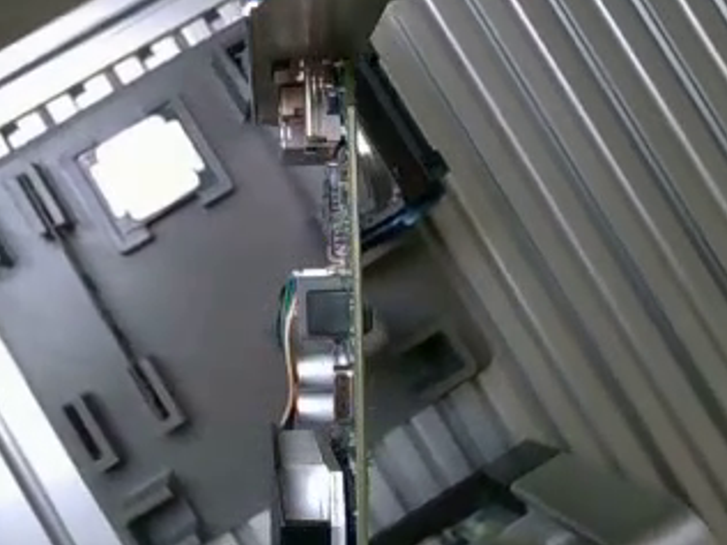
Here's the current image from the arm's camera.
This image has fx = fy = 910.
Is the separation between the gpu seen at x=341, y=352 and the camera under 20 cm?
Yep.
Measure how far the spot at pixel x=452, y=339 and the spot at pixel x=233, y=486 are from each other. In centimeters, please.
Approximately 12.9 cm.
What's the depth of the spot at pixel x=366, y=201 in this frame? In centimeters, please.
Approximately 34.0 cm.
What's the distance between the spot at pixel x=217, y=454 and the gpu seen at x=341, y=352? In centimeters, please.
Approximately 31.9 cm.
